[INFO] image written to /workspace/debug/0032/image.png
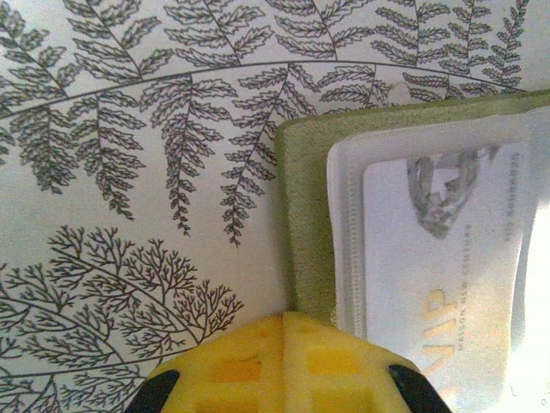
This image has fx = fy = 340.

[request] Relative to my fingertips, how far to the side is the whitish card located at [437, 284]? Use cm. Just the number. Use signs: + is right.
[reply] 4.1
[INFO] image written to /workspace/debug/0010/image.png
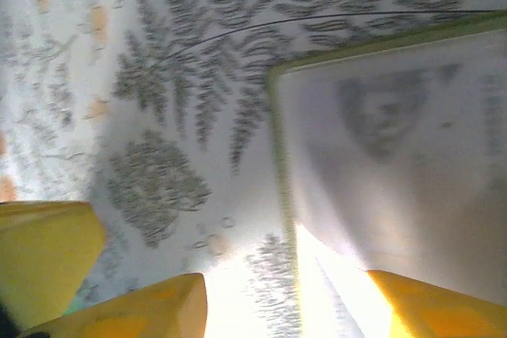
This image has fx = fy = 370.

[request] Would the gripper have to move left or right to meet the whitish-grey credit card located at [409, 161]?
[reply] right
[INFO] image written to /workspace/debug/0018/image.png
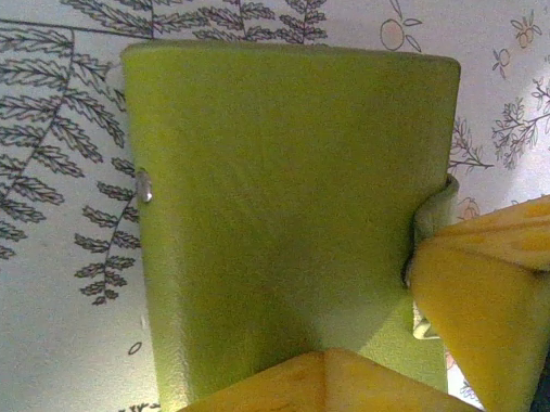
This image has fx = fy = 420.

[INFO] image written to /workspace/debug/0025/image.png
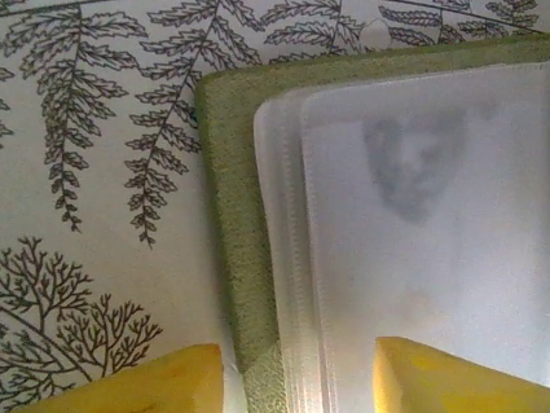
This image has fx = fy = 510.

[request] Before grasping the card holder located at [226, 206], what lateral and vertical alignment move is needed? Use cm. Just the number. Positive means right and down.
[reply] -1.3, -2.8
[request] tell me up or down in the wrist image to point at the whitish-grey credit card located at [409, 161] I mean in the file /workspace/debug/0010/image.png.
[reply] up
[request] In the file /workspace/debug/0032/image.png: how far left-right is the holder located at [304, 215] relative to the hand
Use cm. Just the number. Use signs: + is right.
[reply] 0.5
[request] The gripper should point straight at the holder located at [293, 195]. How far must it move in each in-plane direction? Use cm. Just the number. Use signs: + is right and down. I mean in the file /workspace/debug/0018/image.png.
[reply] -0.6, -4.0
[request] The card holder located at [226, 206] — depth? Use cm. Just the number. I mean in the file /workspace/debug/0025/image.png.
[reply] 9.1
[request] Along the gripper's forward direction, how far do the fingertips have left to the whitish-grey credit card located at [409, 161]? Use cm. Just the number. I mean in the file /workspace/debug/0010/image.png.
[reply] 1.1
